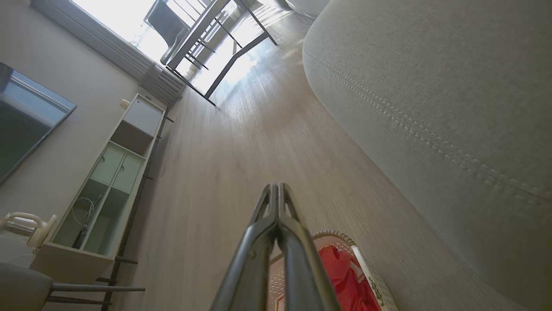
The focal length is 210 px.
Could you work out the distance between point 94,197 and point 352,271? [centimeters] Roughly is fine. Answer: about 166 cm
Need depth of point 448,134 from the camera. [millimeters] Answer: about 179 mm
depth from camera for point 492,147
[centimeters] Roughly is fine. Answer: about 15 cm
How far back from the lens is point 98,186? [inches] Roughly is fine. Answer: about 53 in
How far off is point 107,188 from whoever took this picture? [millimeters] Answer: about 1368 mm
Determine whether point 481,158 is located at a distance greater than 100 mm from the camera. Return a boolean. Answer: true
